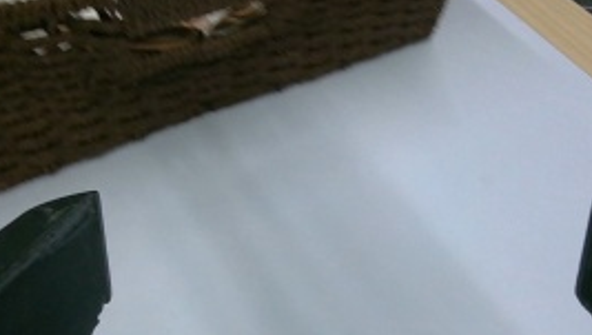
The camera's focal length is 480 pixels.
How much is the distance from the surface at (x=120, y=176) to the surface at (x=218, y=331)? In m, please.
0.111
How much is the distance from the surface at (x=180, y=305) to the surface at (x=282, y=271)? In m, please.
0.056
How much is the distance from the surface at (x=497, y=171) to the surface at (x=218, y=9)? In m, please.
0.198
